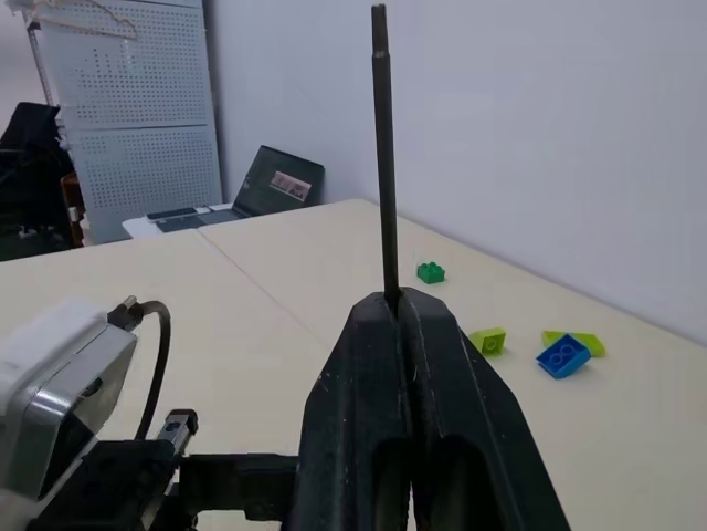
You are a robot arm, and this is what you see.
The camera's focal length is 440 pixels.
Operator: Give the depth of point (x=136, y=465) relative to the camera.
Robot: 15.8cm
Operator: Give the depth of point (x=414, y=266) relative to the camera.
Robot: 70.4cm
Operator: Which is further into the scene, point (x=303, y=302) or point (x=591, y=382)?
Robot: point (x=303, y=302)
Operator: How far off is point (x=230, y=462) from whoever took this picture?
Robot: 17.3cm
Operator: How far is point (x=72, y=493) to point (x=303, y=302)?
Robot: 45.6cm
